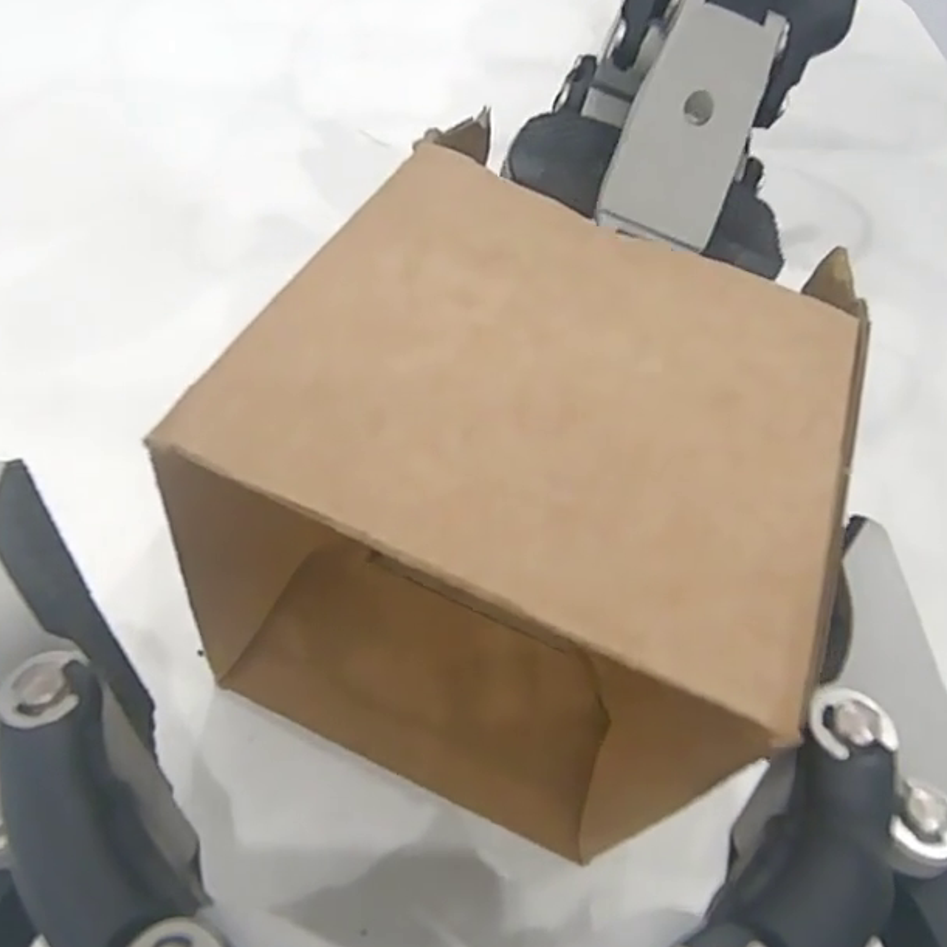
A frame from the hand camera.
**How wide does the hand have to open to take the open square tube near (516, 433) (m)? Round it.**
approximately 0.08 m

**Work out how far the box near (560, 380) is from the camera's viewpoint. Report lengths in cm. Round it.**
approximately 10 cm

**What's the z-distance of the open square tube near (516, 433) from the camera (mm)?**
approximately 94 mm

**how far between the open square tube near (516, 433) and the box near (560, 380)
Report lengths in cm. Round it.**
approximately 1 cm

